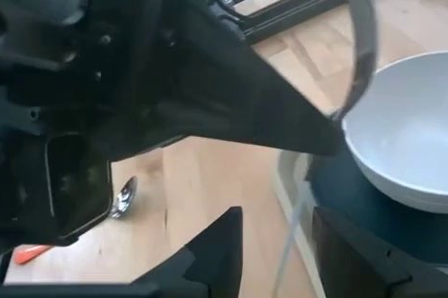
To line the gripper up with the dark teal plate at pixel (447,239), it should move 13.6 centimeters to the right and 7.5 centimeters down.
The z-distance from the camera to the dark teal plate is 23.1 centimeters.
